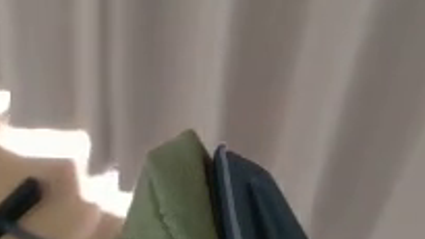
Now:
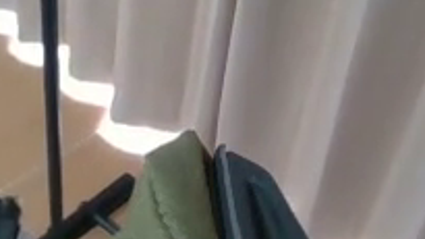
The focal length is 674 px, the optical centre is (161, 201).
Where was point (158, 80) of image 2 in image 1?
[49, 80]
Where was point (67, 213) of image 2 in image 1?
out of view
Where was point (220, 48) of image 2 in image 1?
[103, 42]
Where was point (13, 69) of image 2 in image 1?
out of view
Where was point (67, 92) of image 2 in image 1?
out of view
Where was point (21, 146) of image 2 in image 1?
out of view
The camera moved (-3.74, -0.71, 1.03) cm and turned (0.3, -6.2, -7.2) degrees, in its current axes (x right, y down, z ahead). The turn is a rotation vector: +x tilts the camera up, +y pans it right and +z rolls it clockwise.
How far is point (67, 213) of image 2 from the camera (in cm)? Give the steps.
Match in image 1: out of view, so can't triangulate
Estimated depth ≈ 119.7 cm
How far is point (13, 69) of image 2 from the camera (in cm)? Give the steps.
Match in image 1: out of view, so can't triangulate
Estimated depth ≈ 142.0 cm
